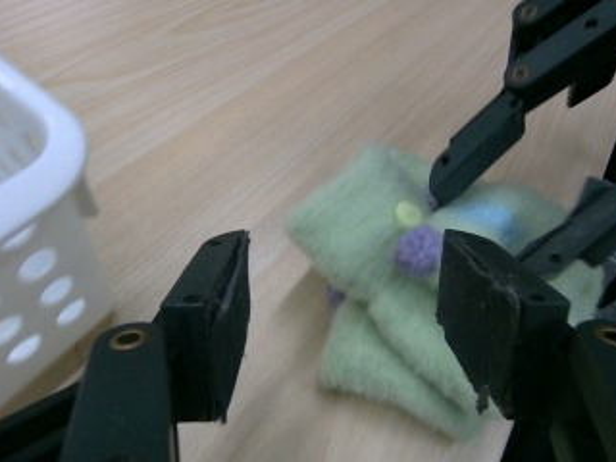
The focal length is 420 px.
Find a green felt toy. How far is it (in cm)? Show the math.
Pixel: (368, 226)
Edges: (362, 396), (432, 202)
Size in the image = √((432 − 362)² + (396 − 202)²) = 206 px
Real size ≈ 7.0 cm
Distance = focal length × real size / size in the image = 420 × 7.0 / 206 = 14.3 cm
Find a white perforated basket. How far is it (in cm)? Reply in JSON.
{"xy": [6, 291], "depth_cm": 9.5}
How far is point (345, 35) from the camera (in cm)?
28.0
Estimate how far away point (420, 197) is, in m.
0.146
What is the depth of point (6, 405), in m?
0.126
